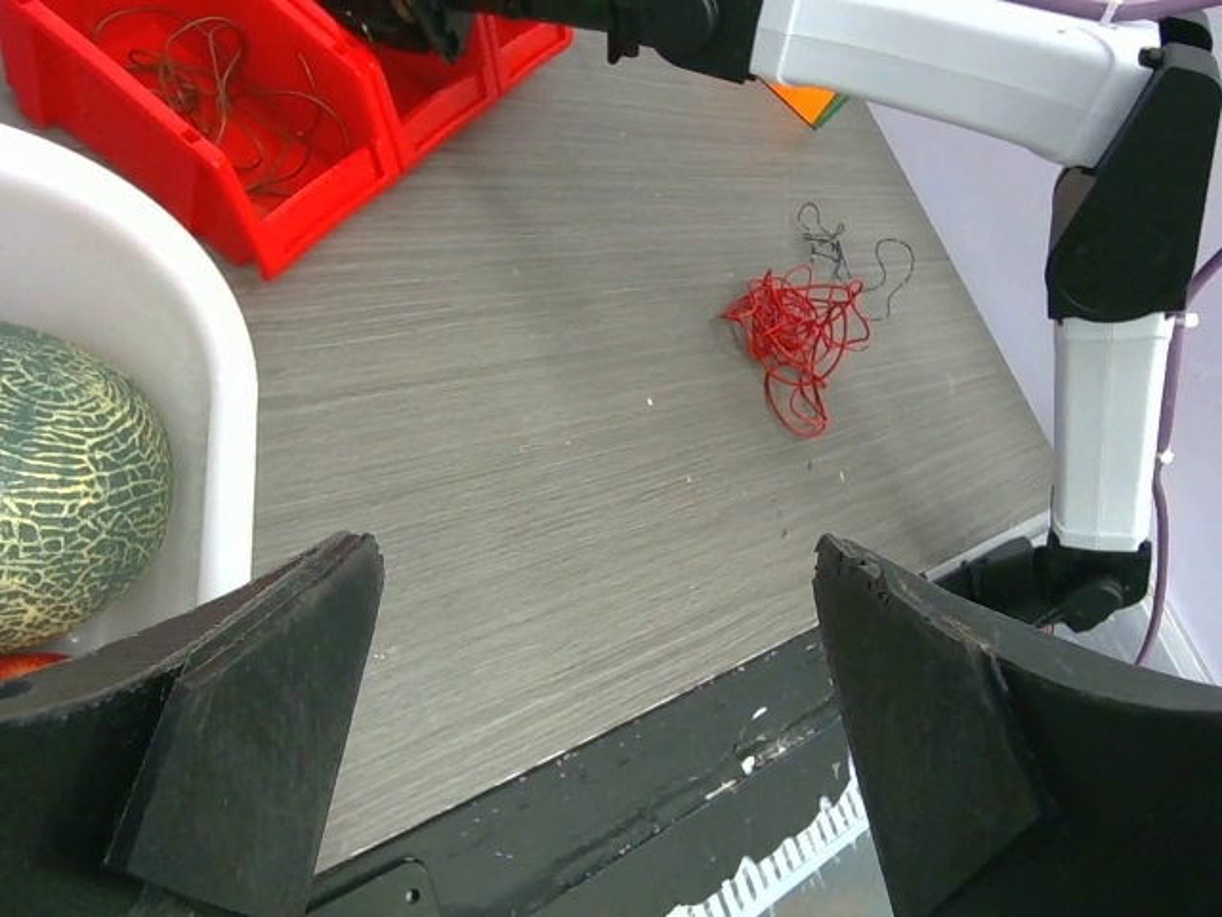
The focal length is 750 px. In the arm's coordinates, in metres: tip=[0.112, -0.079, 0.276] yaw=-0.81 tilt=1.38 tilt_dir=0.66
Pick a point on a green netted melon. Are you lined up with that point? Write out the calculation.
Green netted melon: at (86, 469)
Spot straight below the gripper: (331, 723)
Gap right in the picture ≈ -0.110 m
Gap up in the picture ≈ 0.058 m
Picture right, in the arm's axes = (cos(yaw), sin(yaw)) = (cos(-0.81), sin(-0.81)) = (0.689, -0.724)
Picture up, in the arm's axes = (-sin(yaw), cos(yaw)) = (0.724, 0.689)
Move = gap right · picture right + gap up · picture up = -0.110 · (0.689, -0.724) + 0.058 · (0.724, 0.689) = (-0.034, 0.120) m
Goal = tip + move = (0.112, -0.079) + (-0.034, 0.120) = (0.078, 0.041) m
Distance to move = √((-0.034)² + 0.120²) = 0.125 m
Lined up (within 0.02 m)? 0.125 ≥ 0.02, so no
